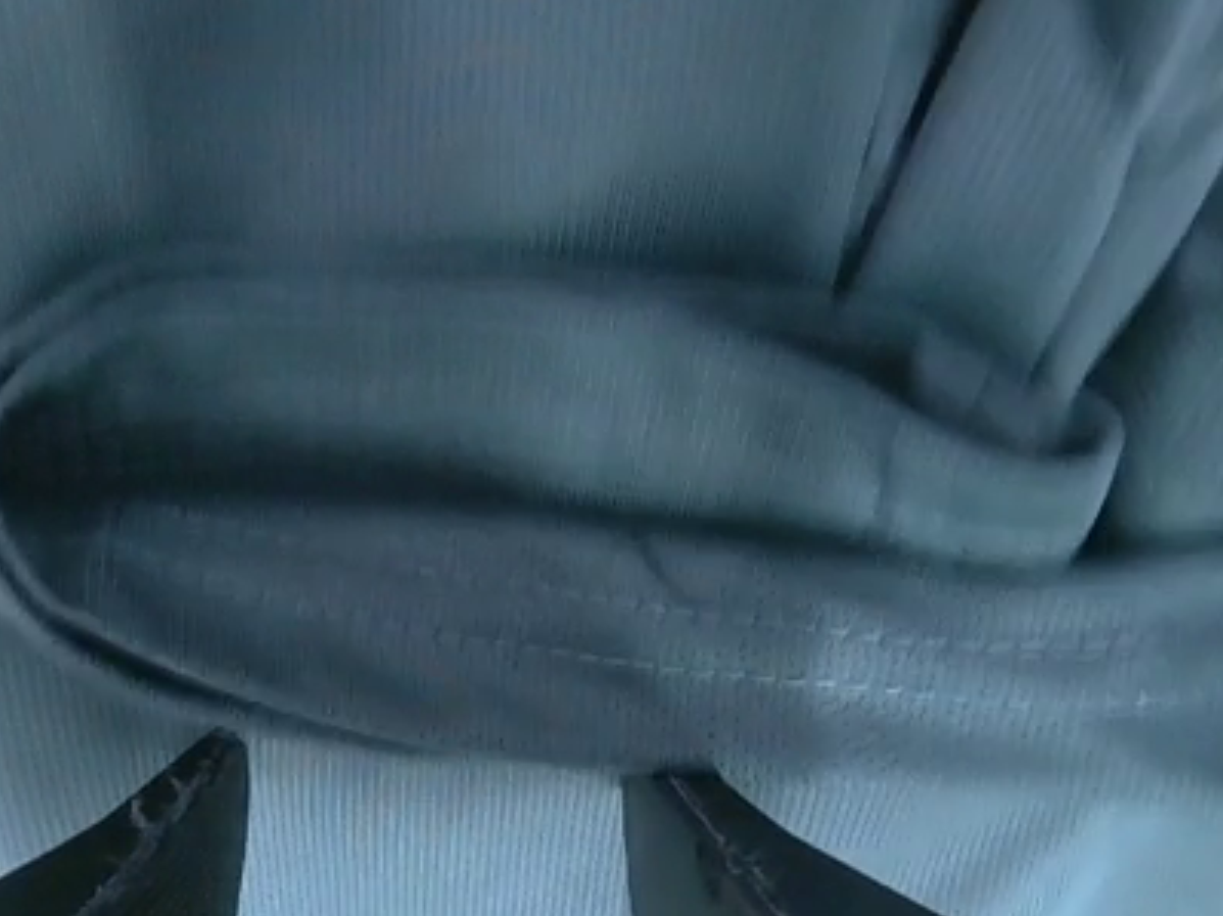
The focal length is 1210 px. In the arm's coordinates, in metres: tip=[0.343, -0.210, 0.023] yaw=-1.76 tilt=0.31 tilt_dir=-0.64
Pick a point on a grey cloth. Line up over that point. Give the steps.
Grey cloth: pixel (826, 335)
Spot straight below the gripper: (444, 757)
Error right in the picture ≈ 0.037 m
Error up in the picture ≈ 0.055 m
Picture right, in the arm's axes = (cos(yaw), sin(yaw)) = (cos(-1.76), sin(-1.76)) = (-0.188, -0.982)
Picture up, in the arm's axes = (-sin(yaw), cos(yaw)) = (0.982, -0.188)
Move = error right × picture right + error up × picture up = 0.037 × (-0.188, -0.982) + 0.055 × (0.982, -0.188) = (0.047, -0.047) m
New position = tip + move = (0.343, -0.210) + (0.047, -0.047) = (0.390, -0.257) m
Distance to move = √(0.047² + (-0.047)²) = 0.066 m
Lined up before the move (within 0.02 m)? 0.066 ≥ 0.02, so no
